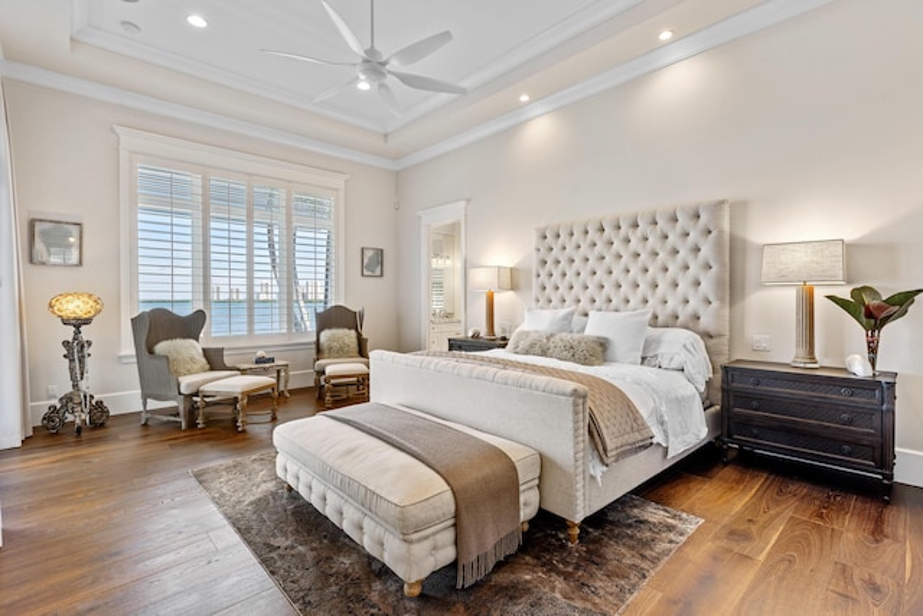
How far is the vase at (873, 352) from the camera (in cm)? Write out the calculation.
Endpoints: (872, 329), (872, 374)
Actual size ~ 28.5 cm
Size in pixels = 374 - 329 = 45 px
Focal length ~ 450 px
Depth = focal length * actual size / size in pixels = 450 * 28.5 / 45 = 285.0 cm
